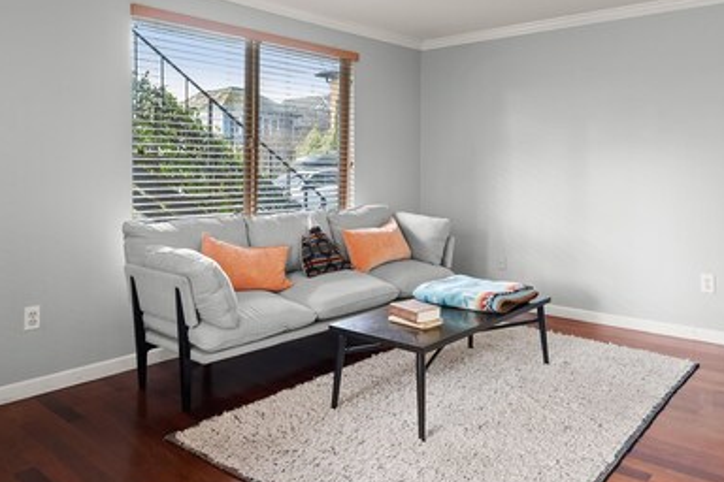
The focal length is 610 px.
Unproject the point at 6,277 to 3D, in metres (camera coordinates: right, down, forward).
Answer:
(-1.79, 0.17, 3.24)

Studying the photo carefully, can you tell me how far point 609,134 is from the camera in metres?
4.40

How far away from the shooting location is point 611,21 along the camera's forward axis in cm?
429

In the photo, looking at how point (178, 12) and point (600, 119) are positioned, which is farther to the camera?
point (600, 119)

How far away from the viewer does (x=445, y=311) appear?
10.8 feet

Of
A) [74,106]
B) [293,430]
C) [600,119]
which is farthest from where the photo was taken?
[600,119]

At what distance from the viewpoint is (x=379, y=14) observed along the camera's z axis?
4.55 m

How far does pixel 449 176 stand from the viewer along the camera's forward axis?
214 inches

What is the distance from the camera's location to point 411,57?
215 inches

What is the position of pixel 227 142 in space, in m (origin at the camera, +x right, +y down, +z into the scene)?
(-0.92, -0.69, 4.19)

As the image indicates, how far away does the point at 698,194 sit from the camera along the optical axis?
4023 mm

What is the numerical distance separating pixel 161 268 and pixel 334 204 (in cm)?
204

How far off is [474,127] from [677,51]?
1.74 m

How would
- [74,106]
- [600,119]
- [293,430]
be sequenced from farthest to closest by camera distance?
[600,119] > [74,106] > [293,430]

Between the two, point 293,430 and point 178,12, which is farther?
point 178,12

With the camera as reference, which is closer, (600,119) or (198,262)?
(198,262)

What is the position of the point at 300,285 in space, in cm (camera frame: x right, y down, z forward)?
(-37, 26, 381)

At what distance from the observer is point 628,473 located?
2.43 metres

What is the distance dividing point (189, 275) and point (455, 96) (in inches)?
125

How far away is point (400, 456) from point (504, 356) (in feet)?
4.51

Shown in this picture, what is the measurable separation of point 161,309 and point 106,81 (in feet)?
4.46

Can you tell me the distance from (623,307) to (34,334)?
3.80 meters

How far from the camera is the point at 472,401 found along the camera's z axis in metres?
3.09
